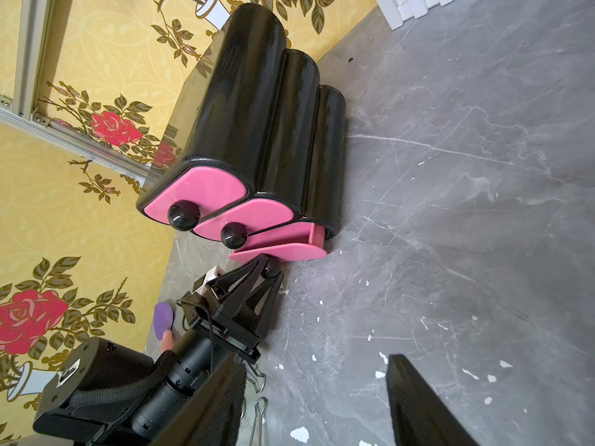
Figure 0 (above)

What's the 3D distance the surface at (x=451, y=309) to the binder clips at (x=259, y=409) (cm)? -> 24.7
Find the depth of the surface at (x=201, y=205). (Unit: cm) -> 27.0
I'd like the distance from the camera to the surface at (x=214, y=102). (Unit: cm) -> 23.3
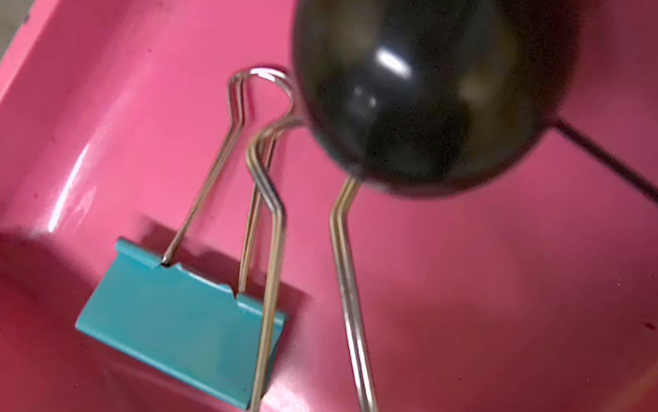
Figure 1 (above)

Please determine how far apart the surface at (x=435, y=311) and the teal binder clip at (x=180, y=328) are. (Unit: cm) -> 6.9
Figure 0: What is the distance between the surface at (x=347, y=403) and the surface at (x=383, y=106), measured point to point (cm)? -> 32.6
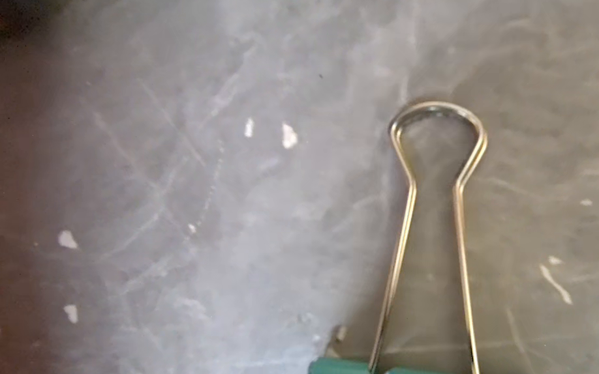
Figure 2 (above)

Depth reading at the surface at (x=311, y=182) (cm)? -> 10.2
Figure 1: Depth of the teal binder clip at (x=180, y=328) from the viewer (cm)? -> 13.8
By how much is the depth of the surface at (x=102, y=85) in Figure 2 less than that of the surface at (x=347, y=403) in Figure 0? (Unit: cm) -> 11.1
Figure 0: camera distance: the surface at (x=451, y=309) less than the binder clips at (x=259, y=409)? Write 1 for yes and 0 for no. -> 1
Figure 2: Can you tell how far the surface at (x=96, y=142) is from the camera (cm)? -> 12.3
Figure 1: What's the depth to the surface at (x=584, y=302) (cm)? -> 13.7
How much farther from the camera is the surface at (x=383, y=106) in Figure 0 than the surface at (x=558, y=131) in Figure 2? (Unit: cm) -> 25.1
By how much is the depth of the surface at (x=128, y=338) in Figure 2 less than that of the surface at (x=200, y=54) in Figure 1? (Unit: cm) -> 2.1
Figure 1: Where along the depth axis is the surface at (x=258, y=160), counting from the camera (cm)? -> 14.5
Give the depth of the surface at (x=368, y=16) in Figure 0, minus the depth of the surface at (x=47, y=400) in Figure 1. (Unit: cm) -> 30.9
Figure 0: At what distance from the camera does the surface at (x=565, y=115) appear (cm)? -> 18.6
